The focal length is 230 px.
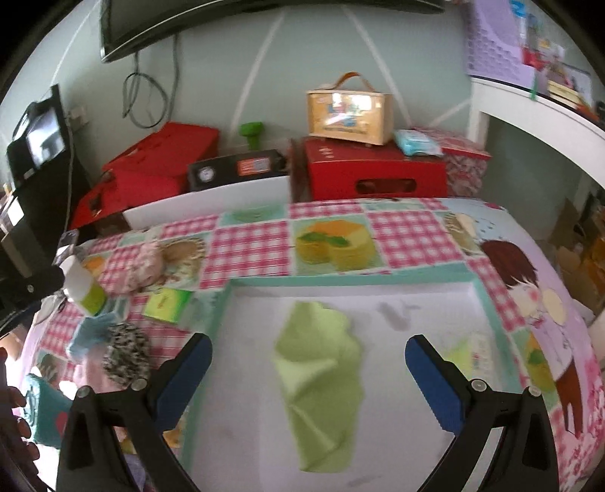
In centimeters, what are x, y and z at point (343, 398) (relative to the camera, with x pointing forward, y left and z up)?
(17.0, -3.1, -10.9)

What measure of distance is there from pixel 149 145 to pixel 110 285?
0.383 metres

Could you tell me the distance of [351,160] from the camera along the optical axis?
438 mm

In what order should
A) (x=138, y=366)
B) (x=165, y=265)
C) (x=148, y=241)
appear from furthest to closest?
1. (x=148, y=241)
2. (x=165, y=265)
3. (x=138, y=366)

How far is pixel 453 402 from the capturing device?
5.8 centimetres

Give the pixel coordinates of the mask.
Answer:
(86, 333)

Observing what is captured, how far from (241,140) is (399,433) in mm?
757

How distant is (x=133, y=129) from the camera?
1.651ft

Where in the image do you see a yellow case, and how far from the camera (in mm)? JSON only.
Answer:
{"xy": [348, 114], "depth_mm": 461}

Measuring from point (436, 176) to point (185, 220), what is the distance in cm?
54.8

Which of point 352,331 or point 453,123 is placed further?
point 453,123

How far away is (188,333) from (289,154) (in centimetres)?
45.3

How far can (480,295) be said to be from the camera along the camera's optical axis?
212mm

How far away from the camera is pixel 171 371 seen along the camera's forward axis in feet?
0.228

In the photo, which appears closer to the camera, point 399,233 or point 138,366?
point 138,366

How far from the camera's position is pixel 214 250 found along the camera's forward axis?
1.071ft

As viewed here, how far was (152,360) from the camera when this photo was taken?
0.206m

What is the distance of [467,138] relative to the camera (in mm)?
534

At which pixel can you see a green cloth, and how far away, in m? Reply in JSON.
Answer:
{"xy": [321, 379], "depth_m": 0.168}

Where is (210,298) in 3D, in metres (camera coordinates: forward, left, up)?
(0.267, 0.118, -0.038)
